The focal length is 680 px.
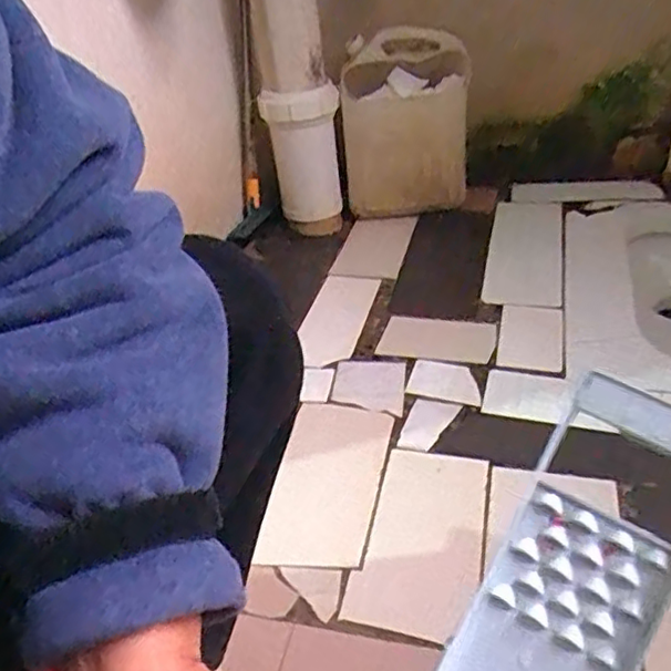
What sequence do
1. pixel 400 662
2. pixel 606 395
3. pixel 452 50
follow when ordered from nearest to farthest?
pixel 400 662
pixel 606 395
pixel 452 50

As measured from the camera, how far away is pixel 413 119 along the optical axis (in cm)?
117.9

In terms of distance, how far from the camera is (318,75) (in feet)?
3.752

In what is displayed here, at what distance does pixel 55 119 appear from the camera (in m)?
0.251

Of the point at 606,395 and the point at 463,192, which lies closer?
the point at 606,395

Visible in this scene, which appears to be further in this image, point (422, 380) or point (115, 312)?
point (422, 380)

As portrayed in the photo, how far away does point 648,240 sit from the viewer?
1219 millimetres

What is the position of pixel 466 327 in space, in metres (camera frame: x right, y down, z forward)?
(0.196, -0.012, 1.021)

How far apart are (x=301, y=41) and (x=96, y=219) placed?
37.10 inches

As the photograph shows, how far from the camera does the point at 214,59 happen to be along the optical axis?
1.146 m

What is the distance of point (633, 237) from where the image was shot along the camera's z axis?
48.30 inches

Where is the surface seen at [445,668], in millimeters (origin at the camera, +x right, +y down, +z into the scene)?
(43, 129, 265)

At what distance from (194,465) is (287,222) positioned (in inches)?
40.93

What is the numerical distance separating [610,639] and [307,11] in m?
1.070

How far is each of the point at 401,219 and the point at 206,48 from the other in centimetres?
47.3

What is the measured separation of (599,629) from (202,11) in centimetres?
109.5

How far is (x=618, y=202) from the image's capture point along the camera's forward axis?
49.45 inches

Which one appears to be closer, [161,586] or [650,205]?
[161,586]

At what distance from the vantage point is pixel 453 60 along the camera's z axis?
3.840 ft

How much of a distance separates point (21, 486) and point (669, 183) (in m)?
1.501

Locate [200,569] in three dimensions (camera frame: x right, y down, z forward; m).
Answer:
(-0.050, 0.087, 0.254)

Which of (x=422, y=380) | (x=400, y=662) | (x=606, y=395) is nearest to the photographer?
(x=400, y=662)

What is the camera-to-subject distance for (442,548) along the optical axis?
0.701m
